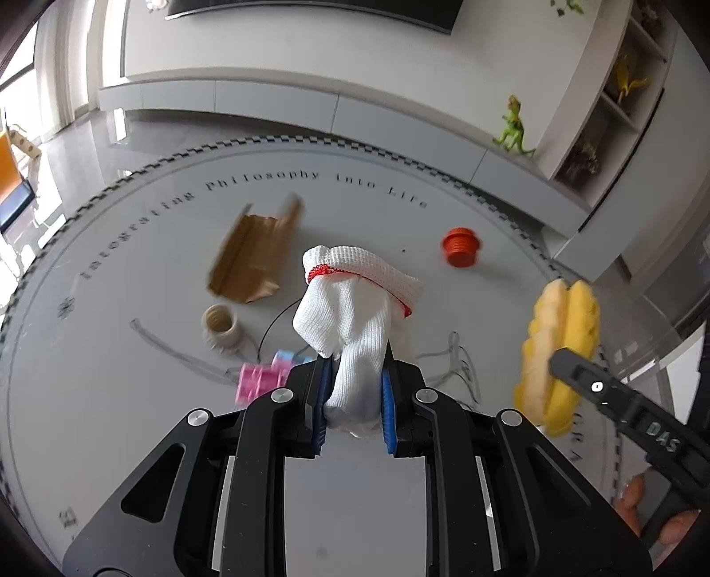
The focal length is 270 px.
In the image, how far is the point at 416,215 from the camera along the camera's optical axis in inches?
13.30

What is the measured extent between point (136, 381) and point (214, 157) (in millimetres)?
319

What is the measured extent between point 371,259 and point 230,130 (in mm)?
1588

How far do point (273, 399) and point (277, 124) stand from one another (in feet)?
4.802

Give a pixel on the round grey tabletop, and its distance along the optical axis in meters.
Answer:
[133, 400], 0.133 meters

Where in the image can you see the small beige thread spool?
(221,326)

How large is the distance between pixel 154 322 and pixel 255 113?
4.035ft

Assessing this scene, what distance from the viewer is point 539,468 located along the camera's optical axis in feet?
0.152

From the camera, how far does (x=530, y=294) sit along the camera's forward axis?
0.301 m

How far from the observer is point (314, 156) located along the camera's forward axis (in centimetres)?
37.8

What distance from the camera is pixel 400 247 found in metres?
0.292

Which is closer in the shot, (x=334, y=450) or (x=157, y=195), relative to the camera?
(x=334, y=450)

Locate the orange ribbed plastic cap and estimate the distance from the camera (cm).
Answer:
[460,247], 27.5 cm

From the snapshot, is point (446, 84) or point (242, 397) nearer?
point (242, 397)

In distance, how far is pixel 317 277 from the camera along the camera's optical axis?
0.371 ft

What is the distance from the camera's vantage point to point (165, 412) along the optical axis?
13.8cm

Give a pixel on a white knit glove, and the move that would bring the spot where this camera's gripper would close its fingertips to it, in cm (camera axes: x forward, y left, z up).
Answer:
(355,306), offset (-2.2, 0.0, 2.6)

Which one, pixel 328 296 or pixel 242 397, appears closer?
pixel 328 296

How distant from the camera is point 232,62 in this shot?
1.048 meters

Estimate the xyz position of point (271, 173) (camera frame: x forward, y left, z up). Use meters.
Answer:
(0.328, 0.112, 0.144)

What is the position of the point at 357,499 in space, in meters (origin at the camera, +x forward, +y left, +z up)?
(0.136, -0.001, -0.138)
